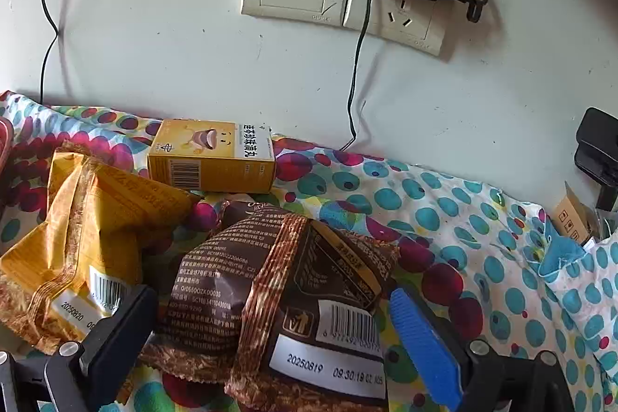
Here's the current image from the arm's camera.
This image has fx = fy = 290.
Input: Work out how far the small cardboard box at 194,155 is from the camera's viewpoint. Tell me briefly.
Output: About 14.6cm from the camera.
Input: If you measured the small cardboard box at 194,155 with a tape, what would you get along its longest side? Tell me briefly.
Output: Around 6.9cm, longest side.
